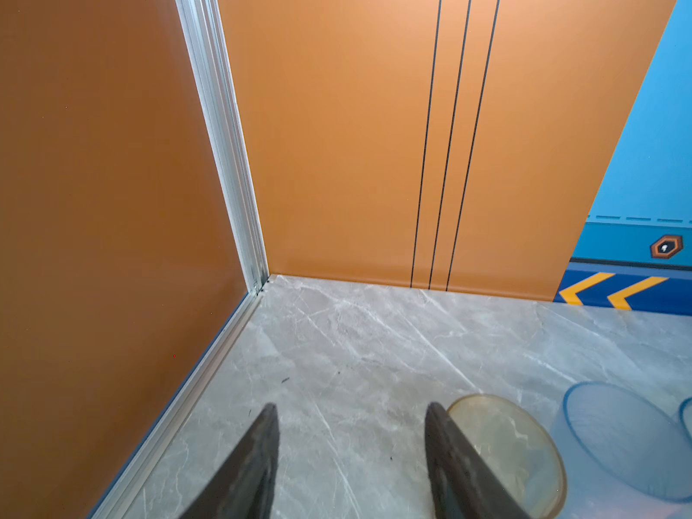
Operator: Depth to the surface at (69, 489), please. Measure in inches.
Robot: around 12.4in
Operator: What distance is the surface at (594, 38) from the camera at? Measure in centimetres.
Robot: around 36.4cm
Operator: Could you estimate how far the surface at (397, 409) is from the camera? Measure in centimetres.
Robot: around 38.1cm
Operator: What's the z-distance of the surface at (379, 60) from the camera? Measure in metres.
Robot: around 0.428m
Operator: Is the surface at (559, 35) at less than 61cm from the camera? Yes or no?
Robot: yes
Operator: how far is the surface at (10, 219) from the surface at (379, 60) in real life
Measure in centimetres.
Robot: around 45.0cm
